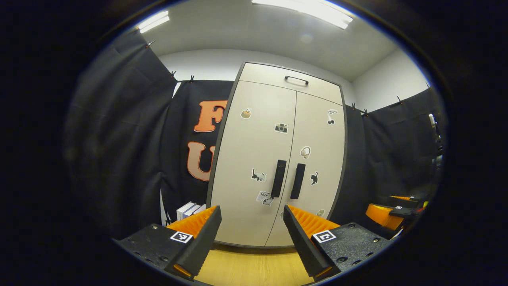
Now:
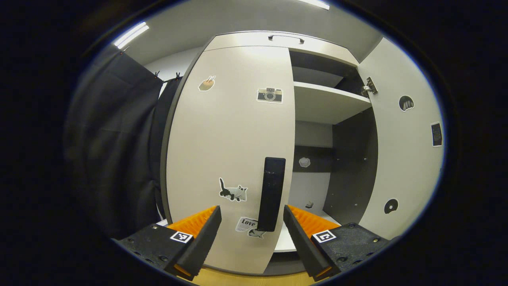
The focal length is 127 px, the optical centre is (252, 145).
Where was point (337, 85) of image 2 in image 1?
hidden
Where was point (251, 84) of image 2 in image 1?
[272, 118]
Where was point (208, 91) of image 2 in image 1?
[247, 119]
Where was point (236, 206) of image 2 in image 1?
[258, 184]
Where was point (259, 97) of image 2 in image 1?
[275, 129]
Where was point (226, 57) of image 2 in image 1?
[257, 93]
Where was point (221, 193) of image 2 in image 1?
[251, 176]
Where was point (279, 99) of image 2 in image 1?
[285, 131]
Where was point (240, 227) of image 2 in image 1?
[258, 197]
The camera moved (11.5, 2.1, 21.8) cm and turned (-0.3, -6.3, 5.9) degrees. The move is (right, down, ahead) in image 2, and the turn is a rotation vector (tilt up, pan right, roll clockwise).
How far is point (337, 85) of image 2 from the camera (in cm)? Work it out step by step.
Match in image 1: hidden, so can't triangulate
Estimated depth ≈ 39.6 cm
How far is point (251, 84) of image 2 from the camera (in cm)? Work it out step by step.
Match in image 1: (272, 118)
Lens distortion: too large to triangulate
Estimated depth ≈ 23.5 cm
